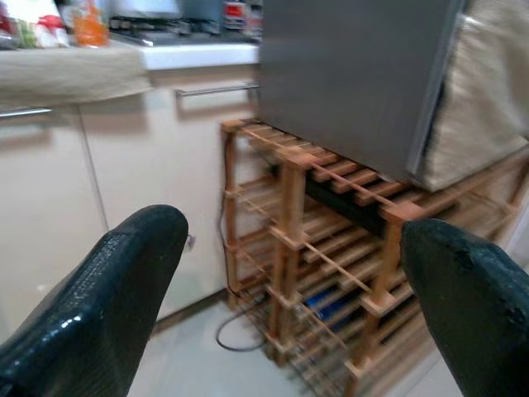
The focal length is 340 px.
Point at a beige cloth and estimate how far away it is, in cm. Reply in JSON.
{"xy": [58, 76], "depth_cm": 51.7}
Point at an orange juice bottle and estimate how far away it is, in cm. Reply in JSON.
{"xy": [91, 32], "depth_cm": 57.2}
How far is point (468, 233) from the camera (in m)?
0.08
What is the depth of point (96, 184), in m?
0.65
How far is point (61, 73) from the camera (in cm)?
51.8
